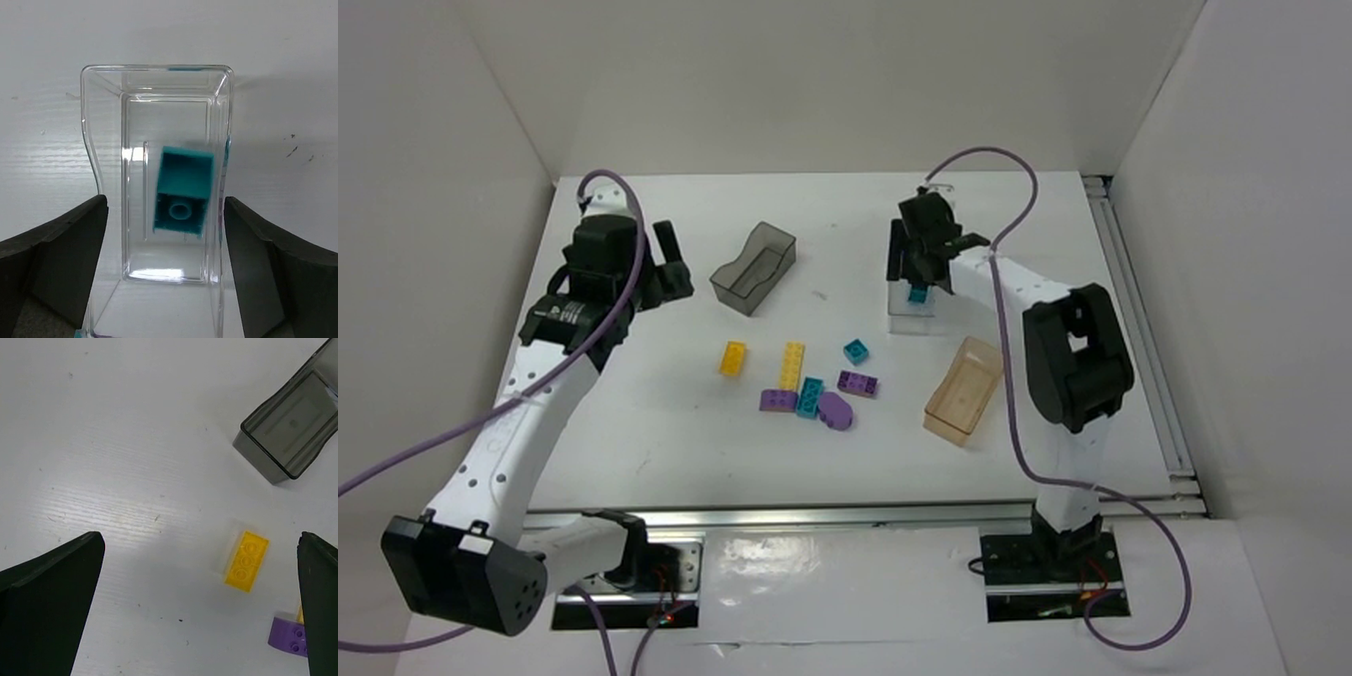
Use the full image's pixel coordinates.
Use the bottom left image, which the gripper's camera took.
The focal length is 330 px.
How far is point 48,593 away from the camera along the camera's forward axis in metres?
0.113

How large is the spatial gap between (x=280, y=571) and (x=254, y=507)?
0.265ft

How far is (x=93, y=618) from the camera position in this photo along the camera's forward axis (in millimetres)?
369

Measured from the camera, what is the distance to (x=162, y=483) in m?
0.384

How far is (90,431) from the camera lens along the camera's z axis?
389mm

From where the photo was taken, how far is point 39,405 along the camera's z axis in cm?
39.1

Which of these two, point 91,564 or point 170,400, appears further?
point 170,400

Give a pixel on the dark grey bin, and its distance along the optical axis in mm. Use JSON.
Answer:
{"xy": [259, 446], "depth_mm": 326}

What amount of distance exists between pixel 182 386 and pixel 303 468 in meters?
0.176

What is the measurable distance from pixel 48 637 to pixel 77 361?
1.189 feet

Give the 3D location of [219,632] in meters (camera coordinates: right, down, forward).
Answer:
(0.057, 0.142, 0.369)

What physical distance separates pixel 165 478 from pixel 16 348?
0.751 ft

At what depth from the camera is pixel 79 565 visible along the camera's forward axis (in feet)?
0.441

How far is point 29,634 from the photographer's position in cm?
10.3

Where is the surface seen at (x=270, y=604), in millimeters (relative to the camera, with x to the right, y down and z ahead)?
(117, 112, 373)

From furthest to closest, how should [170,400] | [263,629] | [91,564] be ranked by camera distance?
[170,400], [263,629], [91,564]

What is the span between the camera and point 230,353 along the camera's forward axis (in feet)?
1.315

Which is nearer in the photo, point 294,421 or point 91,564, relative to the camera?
point 91,564

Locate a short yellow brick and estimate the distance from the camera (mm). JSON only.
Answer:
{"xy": [246, 559], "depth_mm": 357}
